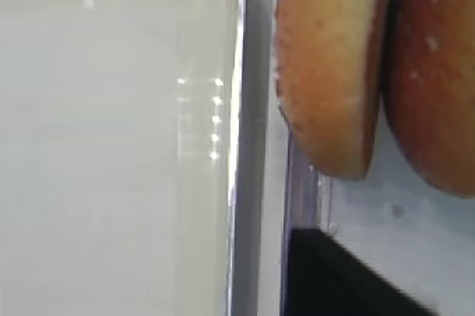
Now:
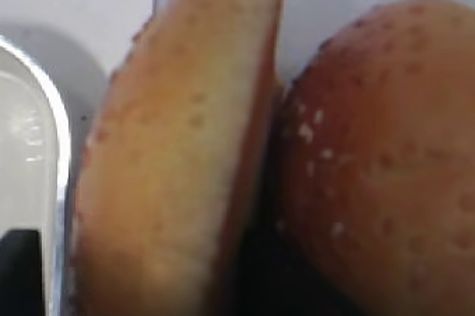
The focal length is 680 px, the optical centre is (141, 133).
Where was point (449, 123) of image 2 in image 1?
out of view
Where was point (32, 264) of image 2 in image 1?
on the gripper
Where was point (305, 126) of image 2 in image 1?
out of view
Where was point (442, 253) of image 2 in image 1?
out of view
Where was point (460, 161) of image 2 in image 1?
out of view
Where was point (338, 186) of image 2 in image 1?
out of view
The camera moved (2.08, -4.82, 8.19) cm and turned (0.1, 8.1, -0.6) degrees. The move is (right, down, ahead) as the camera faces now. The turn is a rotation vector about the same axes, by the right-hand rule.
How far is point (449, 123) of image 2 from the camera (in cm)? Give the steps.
In image 1: out of view, so can't triangulate
Depth by eye ~ 9.6 cm
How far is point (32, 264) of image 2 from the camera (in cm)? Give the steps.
In image 1: it moves with the camera, so can't triangulate
Depth by eye ~ 10.8 cm
